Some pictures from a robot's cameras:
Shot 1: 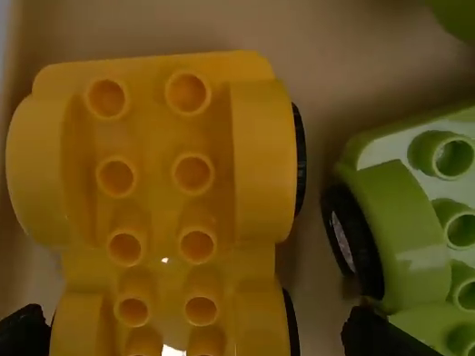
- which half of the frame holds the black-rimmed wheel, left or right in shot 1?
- right
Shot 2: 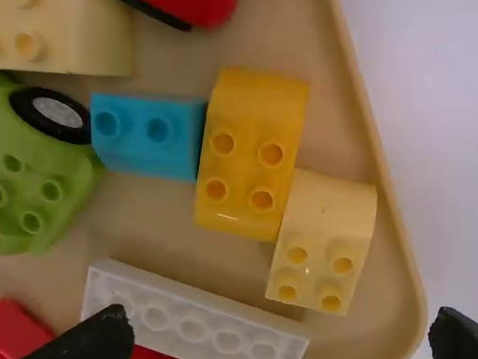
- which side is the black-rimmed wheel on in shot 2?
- left
